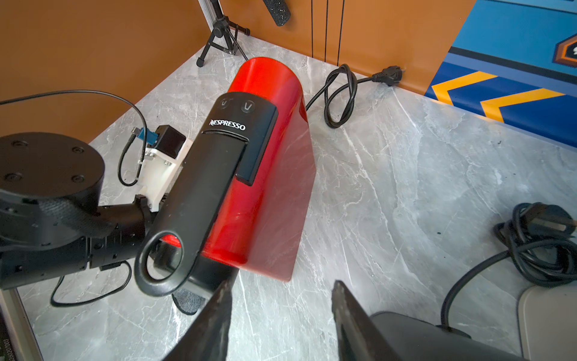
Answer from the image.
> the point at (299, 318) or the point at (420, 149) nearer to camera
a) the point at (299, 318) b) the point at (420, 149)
a)
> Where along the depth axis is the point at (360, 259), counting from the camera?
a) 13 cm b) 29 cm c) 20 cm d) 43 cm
b)
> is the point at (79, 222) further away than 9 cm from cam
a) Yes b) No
a)
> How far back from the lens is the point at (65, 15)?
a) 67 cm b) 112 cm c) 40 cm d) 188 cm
c)
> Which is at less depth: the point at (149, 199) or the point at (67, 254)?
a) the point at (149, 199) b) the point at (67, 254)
b)
